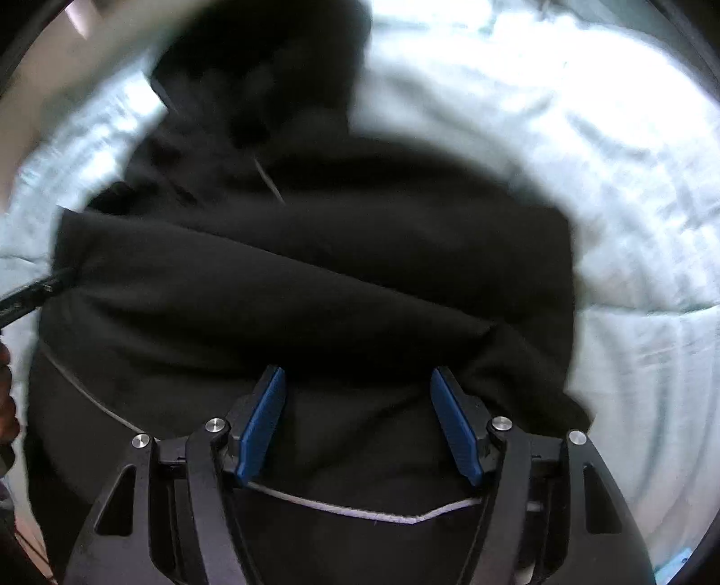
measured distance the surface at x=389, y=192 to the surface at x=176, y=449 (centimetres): 15.7
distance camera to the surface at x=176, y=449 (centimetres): 6.6
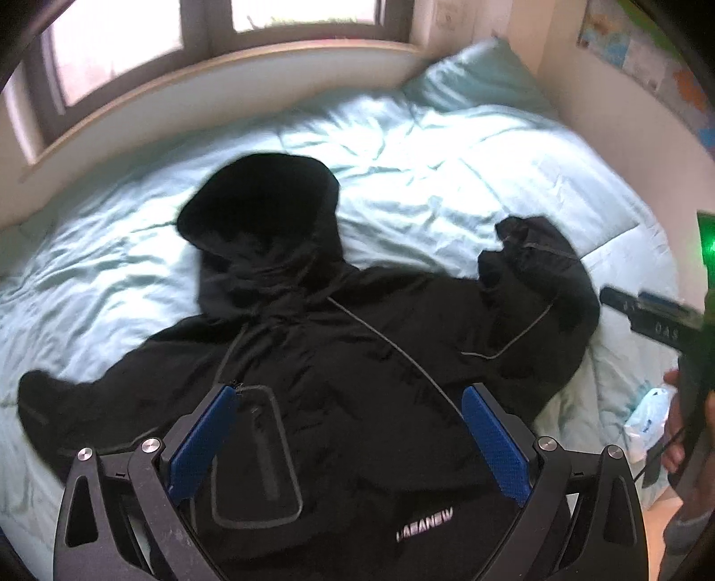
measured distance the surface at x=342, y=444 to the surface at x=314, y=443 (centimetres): 3.2
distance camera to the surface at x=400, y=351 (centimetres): 34.3
